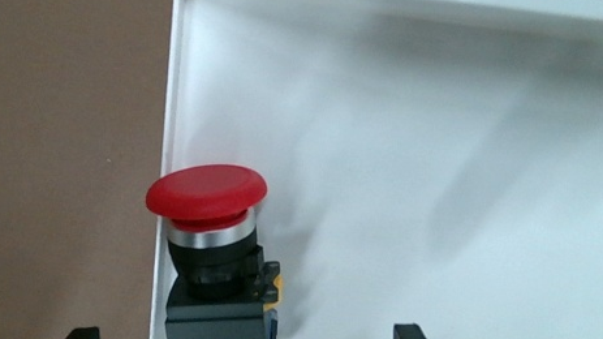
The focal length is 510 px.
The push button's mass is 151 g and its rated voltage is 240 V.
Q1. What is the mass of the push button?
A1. 151 g

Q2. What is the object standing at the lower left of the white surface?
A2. a red mushroom-head push button

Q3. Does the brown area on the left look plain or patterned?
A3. plain

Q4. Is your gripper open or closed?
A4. open

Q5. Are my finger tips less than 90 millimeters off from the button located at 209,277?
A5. yep

